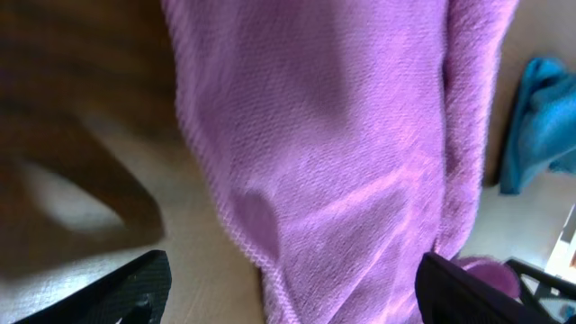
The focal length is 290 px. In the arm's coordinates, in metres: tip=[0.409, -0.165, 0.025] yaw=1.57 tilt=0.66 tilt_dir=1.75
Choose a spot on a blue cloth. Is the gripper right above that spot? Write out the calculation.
Blue cloth: at (541, 145)
Going straight down, the gripper lands at: (240, 223)
Offset right in the picture ≈ 0.269 m
Offset up in the picture ≈ -0.004 m
Picture right, in the arm's axes = (cos(yaw), sin(yaw)) = (cos(1.57), sin(1.57)) = (0.001, 1.000)
Picture up, in the arm's axes = (-sin(yaw), cos(yaw)) = (-1.000, 0.001)
Move = offset right × picture right + offset up × picture up = 0.269 × (0.001, 1.000) + (-0.004) × (-1.000, 0.001) = (0.004, 0.269) m
New position = tip + move = (0.409, -0.165) + (0.004, 0.269) = (0.413, 0.104) m
Distance to move = √(0.004² + 0.269²) = 0.269 m
Lined up (within 0.02 m)? 0.269 ≥ 0.02, so no
